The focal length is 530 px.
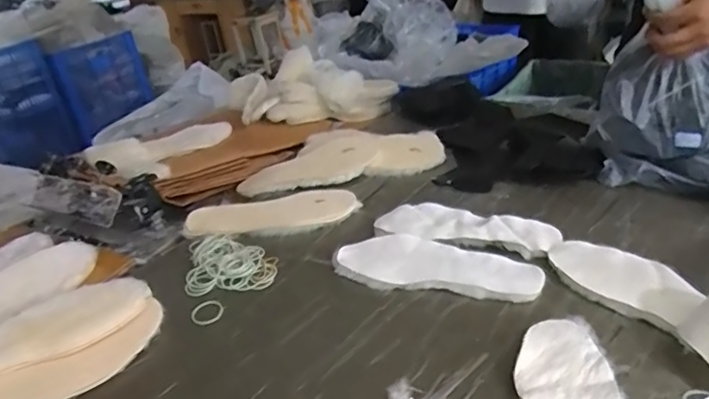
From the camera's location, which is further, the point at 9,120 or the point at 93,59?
the point at 93,59

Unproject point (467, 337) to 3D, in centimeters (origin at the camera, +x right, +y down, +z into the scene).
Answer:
(13.1, 16.0, 61.2)

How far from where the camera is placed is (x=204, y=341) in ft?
2.14

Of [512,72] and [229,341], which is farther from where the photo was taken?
[512,72]

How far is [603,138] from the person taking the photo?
33.50 inches

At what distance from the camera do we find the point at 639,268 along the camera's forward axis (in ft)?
2.14

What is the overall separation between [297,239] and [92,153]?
521 millimetres

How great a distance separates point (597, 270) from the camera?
66.0 centimetres

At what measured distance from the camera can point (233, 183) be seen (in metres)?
1.00

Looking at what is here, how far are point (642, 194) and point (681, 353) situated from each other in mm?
326

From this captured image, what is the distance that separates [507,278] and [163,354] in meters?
0.44

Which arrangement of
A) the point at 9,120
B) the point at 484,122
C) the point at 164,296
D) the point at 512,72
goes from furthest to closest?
1. the point at 9,120
2. the point at 512,72
3. the point at 484,122
4. the point at 164,296

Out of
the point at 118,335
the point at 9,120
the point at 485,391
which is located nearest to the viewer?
the point at 485,391

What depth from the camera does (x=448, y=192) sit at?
897mm

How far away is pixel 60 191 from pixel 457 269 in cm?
69.9

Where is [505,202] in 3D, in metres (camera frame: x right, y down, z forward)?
(0.248, 0.005, 0.863)

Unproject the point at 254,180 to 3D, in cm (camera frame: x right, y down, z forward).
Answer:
(-18.5, -3.6, 97.5)

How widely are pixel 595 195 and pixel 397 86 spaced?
1.869ft

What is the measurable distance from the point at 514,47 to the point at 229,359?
100.5 cm

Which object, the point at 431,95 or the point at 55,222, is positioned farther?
the point at 431,95

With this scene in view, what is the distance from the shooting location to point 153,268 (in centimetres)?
78.8

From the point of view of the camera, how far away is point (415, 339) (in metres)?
0.61

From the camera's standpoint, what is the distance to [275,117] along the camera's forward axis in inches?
46.65
